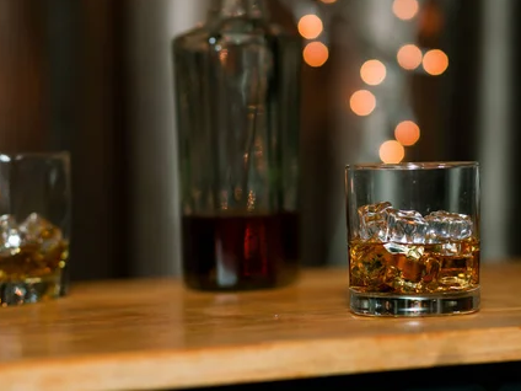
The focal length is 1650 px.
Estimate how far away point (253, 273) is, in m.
1.165
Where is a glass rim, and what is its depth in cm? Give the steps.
Pixel: (412, 166)
Endpoints: (345, 167), (478, 165)
Size in pixels = sqrt((478 - 345)**2 + (167 - 165)**2) = 133 px
True size ~ 8.1 cm
Depth = focal length * true size / size in pixels = 1650 * 8.1 / 133 = 100.5 cm
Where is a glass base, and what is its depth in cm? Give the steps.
Pixel: (414, 304)
Endpoints: (350, 305), (479, 303)
Size in pixels = sqrt((479 - 350)**2 + (305 - 303)**2) = 129 px
True size ~ 7.9 cm
Depth = focal length * true size / size in pixels = 1650 * 7.9 / 129 = 101.0 cm
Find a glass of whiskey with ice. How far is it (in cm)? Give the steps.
Pixel: (413, 239)
Endpoints: (412, 162), (415, 315)
Size in pixels = sqrt((415 - 412)**2 + (315 - 162)**2) = 153 px
True size ~ 9.3 cm
Depth = focal length * true size / size in pixels = 1650 * 9.3 / 153 = 100.3 cm
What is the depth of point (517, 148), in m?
1.453
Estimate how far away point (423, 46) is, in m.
1.417
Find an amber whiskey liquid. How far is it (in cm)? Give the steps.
Pixel: (414, 267)
Endpoints: (350, 268), (478, 266)
Size in pixels = sqrt((478 - 350)**2 + (268 - 266)**2) = 128 px
True size ~ 7.8 cm
Depth = focal length * true size / size in pixels = 1650 * 7.8 / 128 = 100.5 cm
